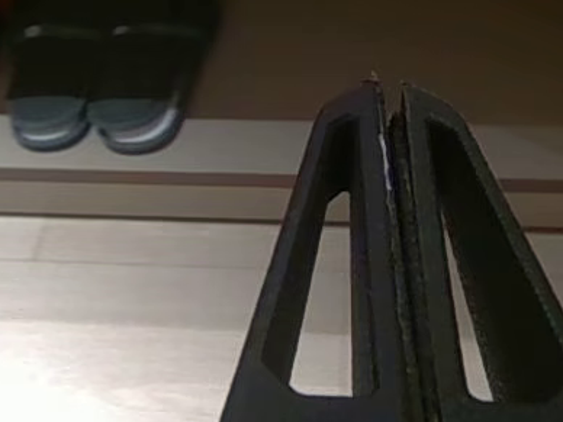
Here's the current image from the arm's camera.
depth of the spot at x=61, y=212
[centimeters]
Approx. 96.8 centimeters.
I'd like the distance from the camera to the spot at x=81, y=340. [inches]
Approx. 34.6 inches.
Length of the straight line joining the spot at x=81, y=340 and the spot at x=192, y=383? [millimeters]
Approx. 114 millimeters.
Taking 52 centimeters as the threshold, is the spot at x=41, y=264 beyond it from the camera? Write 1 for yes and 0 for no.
1
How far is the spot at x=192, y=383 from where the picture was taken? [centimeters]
Approx. 84.6 centimeters.
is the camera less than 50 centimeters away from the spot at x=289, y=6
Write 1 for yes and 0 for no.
0
